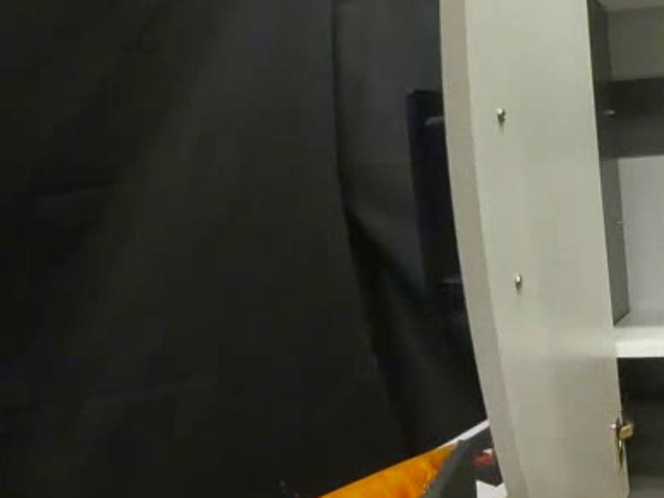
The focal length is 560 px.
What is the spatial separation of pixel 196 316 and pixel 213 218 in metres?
0.183

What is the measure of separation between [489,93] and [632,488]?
485mm

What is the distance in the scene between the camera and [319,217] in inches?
42.26

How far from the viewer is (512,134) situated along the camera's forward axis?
0.273m

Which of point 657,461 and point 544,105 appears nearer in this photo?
point 544,105

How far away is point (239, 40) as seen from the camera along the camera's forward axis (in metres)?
0.954

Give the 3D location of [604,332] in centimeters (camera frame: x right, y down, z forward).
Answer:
(22.4, 8.4, 41.5)

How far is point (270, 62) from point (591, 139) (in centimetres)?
74.4

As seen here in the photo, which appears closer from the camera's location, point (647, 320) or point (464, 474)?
point (464, 474)

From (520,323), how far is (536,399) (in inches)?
2.11

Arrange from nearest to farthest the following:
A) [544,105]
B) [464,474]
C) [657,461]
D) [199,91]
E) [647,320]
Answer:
1. [464,474]
2. [544,105]
3. [657,461]
4. [647,320]
5. [199,91]

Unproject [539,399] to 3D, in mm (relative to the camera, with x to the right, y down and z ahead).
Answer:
(111, 99, 289)

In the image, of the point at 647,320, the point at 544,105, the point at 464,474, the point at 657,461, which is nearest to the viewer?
the point at 464,474

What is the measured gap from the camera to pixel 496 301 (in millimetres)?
252

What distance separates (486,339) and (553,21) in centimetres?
24.9

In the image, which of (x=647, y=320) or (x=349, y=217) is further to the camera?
(x=349, y=217)

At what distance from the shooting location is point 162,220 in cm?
89.2

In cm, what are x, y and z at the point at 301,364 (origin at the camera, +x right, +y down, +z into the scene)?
(-7.3, 24.1, 104.1)

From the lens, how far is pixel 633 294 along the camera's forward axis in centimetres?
64.3

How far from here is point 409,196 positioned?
107.3 centimetres

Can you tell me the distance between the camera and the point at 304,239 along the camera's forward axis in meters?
1.056

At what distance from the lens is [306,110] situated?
41.28 inches

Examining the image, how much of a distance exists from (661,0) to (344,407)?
3.222ft
